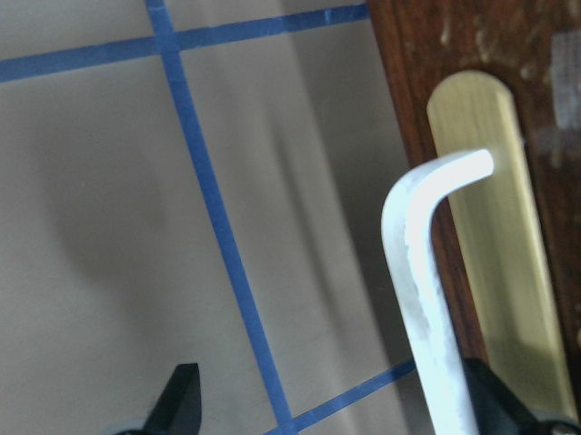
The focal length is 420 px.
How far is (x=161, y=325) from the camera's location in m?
0.235

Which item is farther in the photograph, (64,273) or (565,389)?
(64,273)

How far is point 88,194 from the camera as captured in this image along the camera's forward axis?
0.719ft

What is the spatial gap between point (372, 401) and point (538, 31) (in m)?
0.244

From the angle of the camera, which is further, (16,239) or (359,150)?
(359,150)

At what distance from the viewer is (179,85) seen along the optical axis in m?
0.233

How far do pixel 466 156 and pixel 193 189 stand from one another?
0.487 feet

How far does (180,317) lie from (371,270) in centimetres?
12.6

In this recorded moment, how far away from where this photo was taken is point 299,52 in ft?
0.841

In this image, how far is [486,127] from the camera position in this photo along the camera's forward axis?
14.3 centimetres

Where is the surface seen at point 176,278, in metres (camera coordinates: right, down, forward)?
(-0.064, 0.034, 0.237)

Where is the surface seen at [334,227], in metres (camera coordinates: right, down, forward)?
(0.028, 0.006, 0.270)

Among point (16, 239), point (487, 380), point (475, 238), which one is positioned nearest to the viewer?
point (487, 380)

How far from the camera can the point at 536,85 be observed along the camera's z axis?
0.434 feet

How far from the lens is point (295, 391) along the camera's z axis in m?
0.267

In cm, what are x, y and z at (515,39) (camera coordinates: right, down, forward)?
(7.2, -5.7, 13.5)

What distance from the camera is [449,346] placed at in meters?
0.134

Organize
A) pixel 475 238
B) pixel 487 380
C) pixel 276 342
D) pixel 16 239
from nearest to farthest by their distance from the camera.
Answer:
pixel 487 380, pixel 475 238, pixel 16 239, pixel 276 342

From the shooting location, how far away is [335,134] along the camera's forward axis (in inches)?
10.54

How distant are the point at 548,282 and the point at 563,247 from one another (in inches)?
0.54

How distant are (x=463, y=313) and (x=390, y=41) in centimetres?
12.7

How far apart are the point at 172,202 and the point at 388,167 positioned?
142 millimetres

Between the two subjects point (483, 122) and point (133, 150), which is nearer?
point (483, 122)
